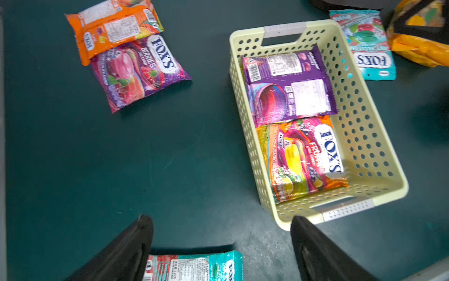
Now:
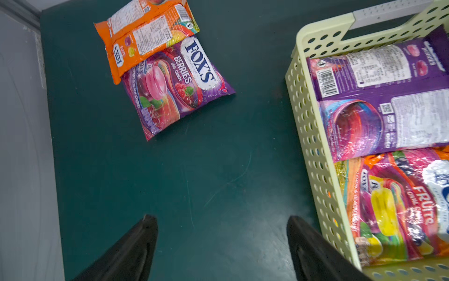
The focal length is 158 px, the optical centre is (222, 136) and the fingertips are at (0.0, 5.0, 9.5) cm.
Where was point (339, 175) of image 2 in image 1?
[263, 136]
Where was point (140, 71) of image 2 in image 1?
[109, 55]
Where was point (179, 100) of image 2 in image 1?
[144, 80]
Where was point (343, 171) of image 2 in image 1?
[266, 133]
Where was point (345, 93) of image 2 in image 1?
[264, 79]
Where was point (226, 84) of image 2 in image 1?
[184, 72]
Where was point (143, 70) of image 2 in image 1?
[112, 55]
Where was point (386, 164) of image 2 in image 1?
[293, 129]
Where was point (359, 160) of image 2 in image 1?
[277, 126]
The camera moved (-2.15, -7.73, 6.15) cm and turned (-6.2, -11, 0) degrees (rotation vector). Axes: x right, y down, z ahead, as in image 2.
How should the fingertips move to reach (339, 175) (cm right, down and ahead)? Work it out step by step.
Same point in image 1: (263, 136)
Lens distortion: small
Without the rotation = (263, 136) rotated by (6.2, 11, 0) degrees = (298, 118)
Parallax in y = 118 - 175 = -57 px
Pixels from centre = 118 - 136 = -18 px
Depth = (focal length * move down - pixels from centre * move ahead) / parallax = (158 * (-7.73) - (-18) * 6.15) / (-57) = (-1221.34 - (-110.7)) / (-57) = -1110.64 / (-57) = 19.5 cm
Right of the camera ~ 14.5 cm
Down from the camera ~ 4.6 cm
From the fingertips = (right, down, depth) - fingertips = (14.5, 4.6, 19.5) - (0.0, 5.0, 9.5) = (14.5, -0.4, 10.0) cm
Is that point where the fingertips would close? no
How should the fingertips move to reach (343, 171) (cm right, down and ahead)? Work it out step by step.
Same point in image 1: (266, 133)
Lens distortion: small
Without the rotation = (266, 133) rotated by (6.2, 11, 0) degrees = (302, 115)
Parallax in y = 115 - 171 = -56 px
Pixels from centre = 115 - 136 = -21 px
Depth = (focal length * move down - pixels from centre * move ahead) / parallax = (158 * (-7.73) - (-21) * 6.15) / (-56) = (-1221.34 - (-129.15)) / (-56) = -1092.19 / (-56) = 19.5 cm
Right of the camera ~ 15.1 cm
Down from the camera ~ 4.1 cm
From the fingertips = (right, down, depth) - fingertips = (15.1, 4.1, 19.5) - (0.0, 5.0, 9.5) = (15.1, -0.9, 10.0) cm
Is that point where the fingertips would close? no
